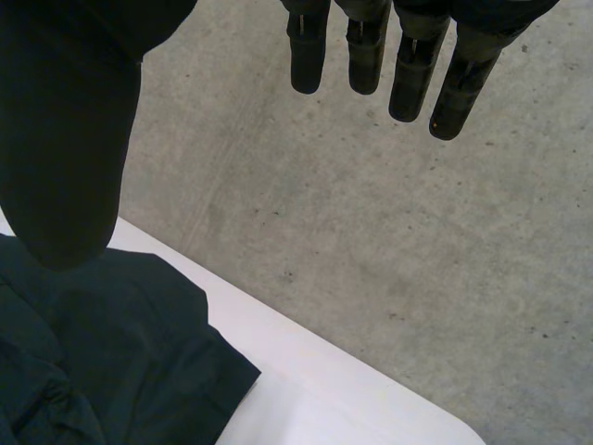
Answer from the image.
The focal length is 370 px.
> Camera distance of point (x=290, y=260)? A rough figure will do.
69 centimetres
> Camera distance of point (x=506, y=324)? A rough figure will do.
62 centimetres
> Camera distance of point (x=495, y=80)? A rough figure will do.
58 centimetres
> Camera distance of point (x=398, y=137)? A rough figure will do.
62 centimetres
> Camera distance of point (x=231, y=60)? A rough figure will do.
67 centimetres
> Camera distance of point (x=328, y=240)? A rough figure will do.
67 centimetres
